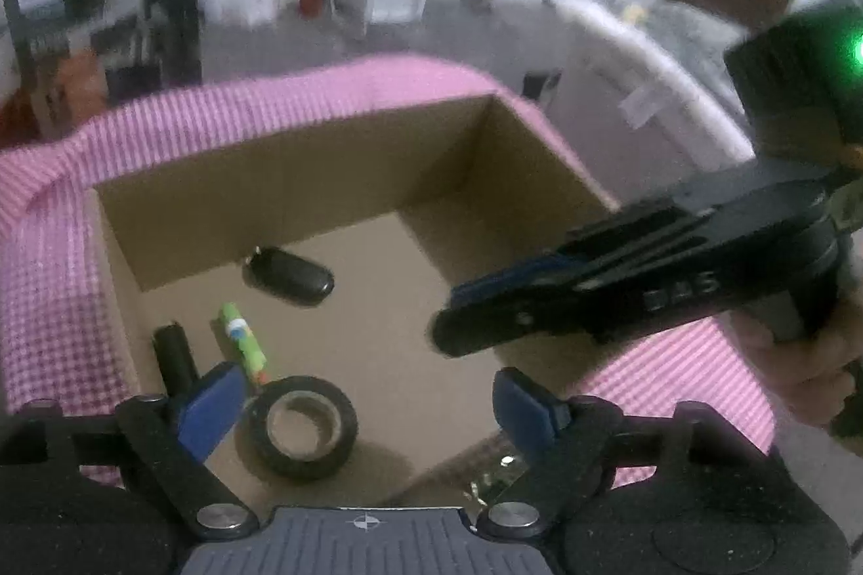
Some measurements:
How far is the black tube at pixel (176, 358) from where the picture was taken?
28 centimeters, roughly.
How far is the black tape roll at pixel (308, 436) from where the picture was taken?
27 centimeters, roughly.
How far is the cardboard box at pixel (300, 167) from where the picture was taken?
32 centimeters, roughly.
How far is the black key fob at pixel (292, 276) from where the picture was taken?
33 centimeters, roughly.
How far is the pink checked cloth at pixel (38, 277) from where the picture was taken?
31 centimeters, roughly.
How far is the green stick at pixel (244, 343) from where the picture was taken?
30 centimeters, roughly.
